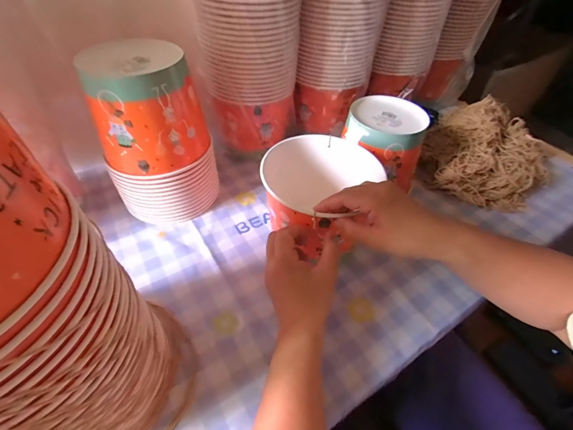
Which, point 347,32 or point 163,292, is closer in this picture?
point 163,292

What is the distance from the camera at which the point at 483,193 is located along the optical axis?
0.57 meters

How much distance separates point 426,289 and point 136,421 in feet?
1.26

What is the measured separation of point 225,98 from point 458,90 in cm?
62.4

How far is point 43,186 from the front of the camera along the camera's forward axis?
6.52 inches

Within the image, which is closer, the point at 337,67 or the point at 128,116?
the point at 128,116

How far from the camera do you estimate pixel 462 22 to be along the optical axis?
0.65 meters

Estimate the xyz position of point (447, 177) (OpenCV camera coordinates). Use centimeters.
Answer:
(30.3, -7.1, 56.1)

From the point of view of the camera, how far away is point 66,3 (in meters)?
0.67

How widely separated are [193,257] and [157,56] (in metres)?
0.28

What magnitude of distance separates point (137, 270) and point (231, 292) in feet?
0.47

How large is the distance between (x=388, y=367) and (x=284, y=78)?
17.79 inches

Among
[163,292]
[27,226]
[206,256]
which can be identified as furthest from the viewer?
[206,256]

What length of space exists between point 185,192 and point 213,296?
6.89 inches

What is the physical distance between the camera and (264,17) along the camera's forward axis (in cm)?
41.4

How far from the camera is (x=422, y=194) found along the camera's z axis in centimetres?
56.4

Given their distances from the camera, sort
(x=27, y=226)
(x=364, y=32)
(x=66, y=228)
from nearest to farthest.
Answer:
(x=27, y=226) → (x=66, y=228) → (x=364, y=32)

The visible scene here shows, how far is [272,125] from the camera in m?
0.56

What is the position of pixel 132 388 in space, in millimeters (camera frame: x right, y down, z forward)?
(-138, 156, 266)

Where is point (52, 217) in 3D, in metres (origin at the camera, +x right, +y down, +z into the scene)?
(-0.132, 0.001, 0.166)

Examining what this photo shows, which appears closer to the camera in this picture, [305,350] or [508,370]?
[305,350]

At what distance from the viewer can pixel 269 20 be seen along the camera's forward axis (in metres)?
0.42

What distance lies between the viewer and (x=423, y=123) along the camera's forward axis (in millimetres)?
487
